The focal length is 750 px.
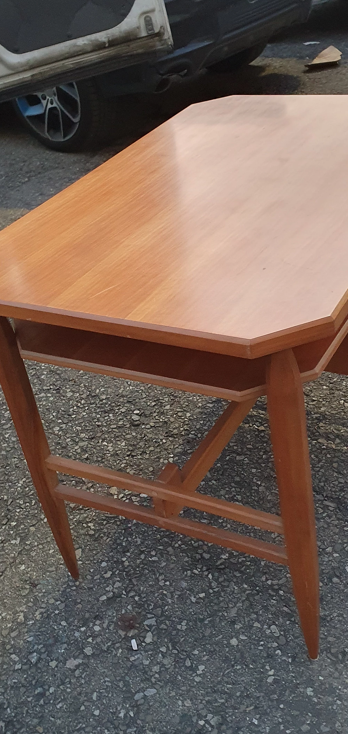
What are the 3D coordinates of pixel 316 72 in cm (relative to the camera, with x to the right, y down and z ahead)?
(90, -186, 470)

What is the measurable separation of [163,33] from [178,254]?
93.8 inches

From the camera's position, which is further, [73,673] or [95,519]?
[95,519]

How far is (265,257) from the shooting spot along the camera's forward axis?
1339 mm

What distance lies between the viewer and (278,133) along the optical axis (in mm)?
1889

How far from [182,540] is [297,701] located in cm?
53

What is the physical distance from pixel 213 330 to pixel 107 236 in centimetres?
48

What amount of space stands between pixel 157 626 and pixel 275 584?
0.29m

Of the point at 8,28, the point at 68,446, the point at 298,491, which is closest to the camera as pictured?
the point at 298,491

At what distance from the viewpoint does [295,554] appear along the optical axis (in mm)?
1413

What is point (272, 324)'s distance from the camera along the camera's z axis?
44.7 inches

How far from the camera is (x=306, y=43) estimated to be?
5.29 m

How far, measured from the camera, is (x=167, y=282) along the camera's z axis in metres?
1.31

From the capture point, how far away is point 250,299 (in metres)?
1.22

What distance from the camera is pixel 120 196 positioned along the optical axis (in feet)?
5.65

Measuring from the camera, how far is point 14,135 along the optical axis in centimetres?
478

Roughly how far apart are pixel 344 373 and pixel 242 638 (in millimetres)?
701

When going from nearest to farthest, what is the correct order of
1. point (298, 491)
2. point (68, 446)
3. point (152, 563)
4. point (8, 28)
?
point (298, 491)
point (152, 563)
point (68, 446)
point (8, 28)

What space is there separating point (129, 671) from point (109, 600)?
0.67 ft

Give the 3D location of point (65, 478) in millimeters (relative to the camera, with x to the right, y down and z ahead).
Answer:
(-323, 331, 2243)

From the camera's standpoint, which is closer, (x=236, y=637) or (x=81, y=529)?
(x=236, y=637)

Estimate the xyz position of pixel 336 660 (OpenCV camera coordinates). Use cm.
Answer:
(34, 61, 157)

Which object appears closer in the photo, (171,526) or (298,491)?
(298,491)
